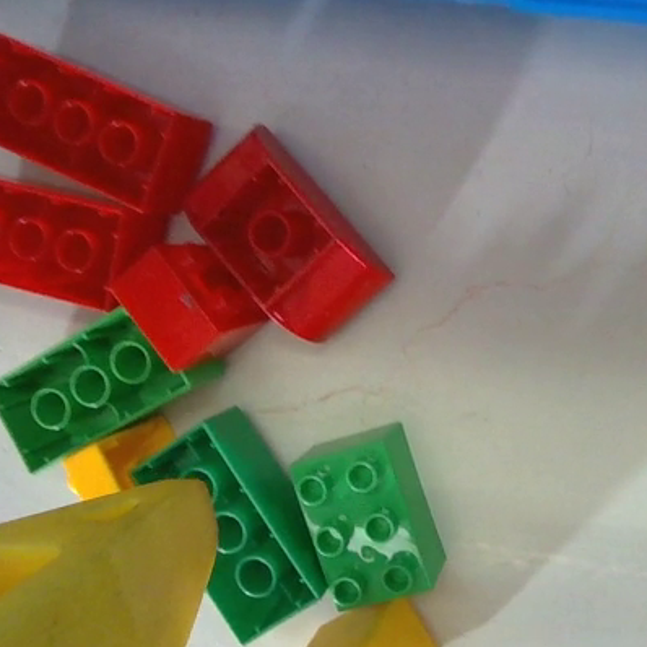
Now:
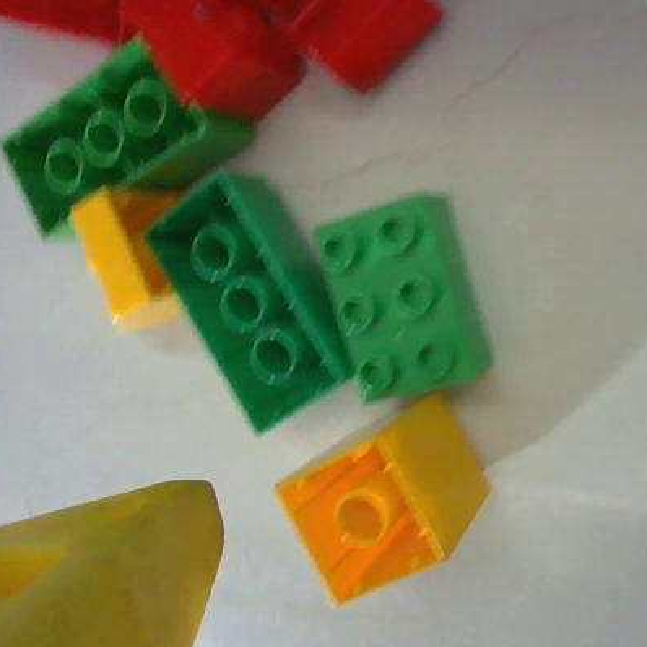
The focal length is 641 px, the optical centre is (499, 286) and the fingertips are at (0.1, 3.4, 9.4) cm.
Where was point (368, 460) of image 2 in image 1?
out of view
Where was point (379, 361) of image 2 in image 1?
[352, 580]
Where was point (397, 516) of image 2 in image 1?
out of view
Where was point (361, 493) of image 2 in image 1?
out of view
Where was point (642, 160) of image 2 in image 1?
[563, 396]
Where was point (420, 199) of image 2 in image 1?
[381, 438]
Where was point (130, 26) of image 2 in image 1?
[117, 301]
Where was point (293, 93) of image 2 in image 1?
[261, 330]
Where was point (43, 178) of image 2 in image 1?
[29, 415]
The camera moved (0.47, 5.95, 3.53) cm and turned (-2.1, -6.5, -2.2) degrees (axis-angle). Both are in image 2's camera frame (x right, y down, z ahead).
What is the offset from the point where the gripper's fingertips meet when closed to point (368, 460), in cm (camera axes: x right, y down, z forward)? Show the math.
Match in image 1: out of view, so can't triangulate
Depth ≈ 14.3 cm
Right of the camera = (x − centre x) × depth / focal length = (368 − 499) × 14.3 / 641 = -2.9 cm
Down from the camera = (y − centre y) × depth / focal length = (460 − 286) × 14.3 / 641 = 3.9 cm
Offset = (right, down, depth) − fingertips = (-2.9, 3.9, 14.3) − (0.1, 3.4, 9.4) = (-3.0, 0.5, 4.9) cm
Would closing now pinch that exact spot? no
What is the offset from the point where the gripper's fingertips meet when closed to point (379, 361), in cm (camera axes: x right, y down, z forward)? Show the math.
Match in image 1: (352, 580)
Lens distortion: small
With the camera's turn undone = (352, 580) rotated by (2.1, 6.5, 2.2) degrees = (418, 542)
Shift in y = 542 − 361 = 181 px
Pixels from centre = 542 − 286 = 256 px
Depth = (focal length × move down − pixels from centre × move ahead) / shift = (641 × 5.95 − 256 × 3.53) / 181 = (3813.95 − 903.68) / 181 = 2910.27 / 181 = 16.1 cm
Right of the camera = (x − centre x) × depth / focal length = (379 − 499) × 16.1 / 641 = -3.0 cm
Down from the camera = (y − centre y) × depth / focal length = (361 − 286) × 16.1 / 641 = 1.9 cm
Offset = (right, down, depth) − fingertips = (-3.0, 1.9, 16.1) − (0.1, 3.4, 9.4) = (-3.1, -1.5, 6.7) cm
Would closing now pinch that exact spot? no
